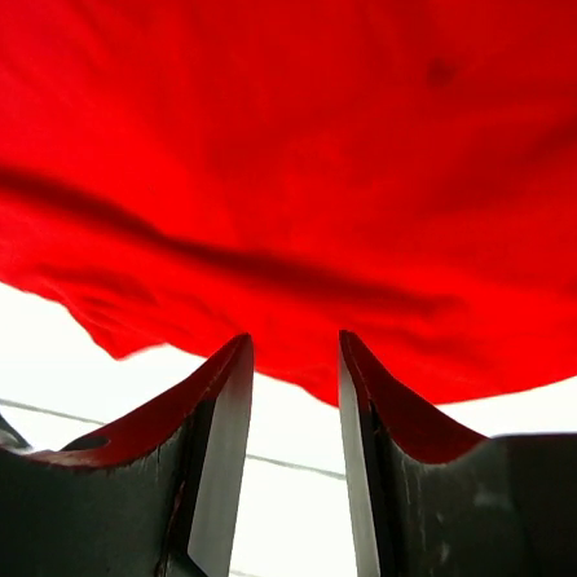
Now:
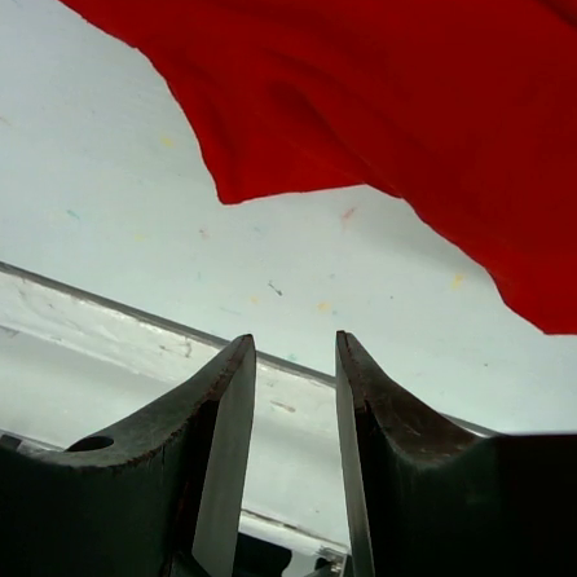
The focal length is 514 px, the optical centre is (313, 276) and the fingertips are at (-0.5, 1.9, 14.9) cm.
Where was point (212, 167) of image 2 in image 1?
[103, 344]
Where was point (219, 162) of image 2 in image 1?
[106, 340]
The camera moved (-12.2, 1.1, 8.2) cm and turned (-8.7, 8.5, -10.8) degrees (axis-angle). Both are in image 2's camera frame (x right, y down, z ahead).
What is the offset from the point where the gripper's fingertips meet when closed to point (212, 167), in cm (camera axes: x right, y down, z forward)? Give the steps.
Match in image 1: (103, 344)
Lens distortion: small
With the camera's turn undone = (103, 344) rotated by (8.7, -8.5, 10.8) degrees = (6, 217)
Parallax in x = 6 - 212 = -206 px
Pixels from centre = 6 - 313 = -307 px
Depth = (focal length · move right - pixels from centre · move ahead) / parallax = (514 · (-12.2) - (-307) · 8.2) / (-206) = (-6270.8 - (-2517.4)) / (-206) = -3753.4 / (-206) = 18.2 cm
Right of the camera = (x - centre x) · depth / focal length = (212 - 313) · 18.2 / 514 = -3.6 cm
Down from the camera = (y - centre y) · depth / focal length = (167 - 276) · 18.2 / 514 = -3.9 cm
From the fingertips = (right, down, depth) - fingertips = (-3.6, -3.9, 18.2) - (-0.5, 1.9, 14.9) = (-3.1, -5.8, 3.3) cm
Would closing now pinch that exact spot? no
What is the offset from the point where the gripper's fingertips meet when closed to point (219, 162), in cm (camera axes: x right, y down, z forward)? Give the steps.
Match in image 1: (106, 340)
Lens distortion: small
With the camera's turn undone = (106, 340) rotated by (8.7, -8.5, 10.8) degrees = (10, 213)
Parallax in x = 10 - 219 = -209 px
Pixels from centre = 10 - 313 = -303 px
Depth = (focal length · move right - pixels from centre · move ahead) / parallax = (514 · (-12.2) - (-303) · 8.2) / (-209) = (-6270.8 - (-2484.6)) / (-209) = -3786.2 / (-209) = 18.1 cm
Right of the camera = (x - centre x) · depth / focal length = (219 - 313) · 18.1 / 514 = -3.3 cm
Down from the camera = (y - centre y) · depth / focal length = (162 - 276) · 18.1 / 514 = -4.0 cm
From the fingertips = (right, down, depth) - fingertips = (-3.3, -4.0, 18.1) - (-0.5, 1.9, 14.9) = (-2.8, -5.9, 3.2) cm
Would closing now pinch that exact spot? no
